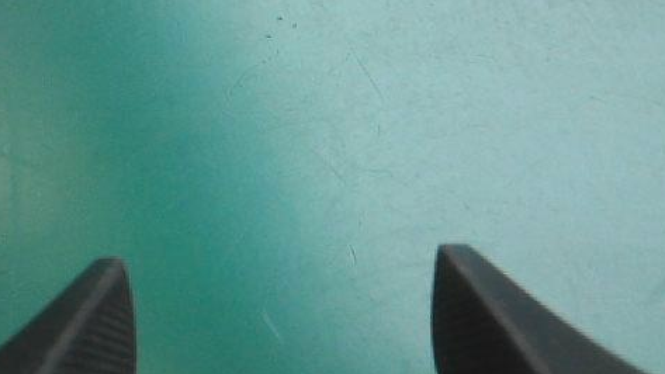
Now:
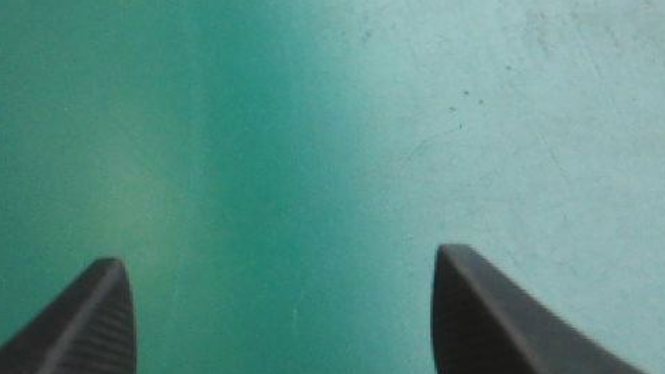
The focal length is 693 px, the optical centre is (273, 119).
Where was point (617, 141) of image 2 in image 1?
[420, 46]
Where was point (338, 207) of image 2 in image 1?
[167, 151]
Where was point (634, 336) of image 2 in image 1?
[447, 227]
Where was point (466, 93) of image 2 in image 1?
[279, 18]
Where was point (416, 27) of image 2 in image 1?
out of view
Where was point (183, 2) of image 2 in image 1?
out of view
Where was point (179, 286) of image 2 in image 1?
[13, 259]
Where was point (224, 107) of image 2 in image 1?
[37, 65]
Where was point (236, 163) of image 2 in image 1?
[58, 123]
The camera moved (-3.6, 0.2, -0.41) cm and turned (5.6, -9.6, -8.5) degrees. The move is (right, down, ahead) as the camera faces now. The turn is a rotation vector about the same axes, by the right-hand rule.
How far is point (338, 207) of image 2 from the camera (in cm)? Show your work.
Same point in image 1: (167, 151)
Lens distortion: small
With the camera's turn undone = (167, 151) rotated by (-5.6, 9.6, 8.5) degrees = (275, 211)
Disparity in x = 275 - 338 = -63 px
Pixels from centre = 275 - 273 = 2 px
Depth = (focal length × move right - pixels from centre × move ahead) / disparity = (693 × (-3.6) - 2 × (-0.41)) / (-63) = (-2494.8 - (-0.82)) / (-63) = -2493.98 / (-63) = 39.6 cm
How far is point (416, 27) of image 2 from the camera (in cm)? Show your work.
Same point in image 1: out of view, so can't triangulate
Depth ≈ 45.2 cm
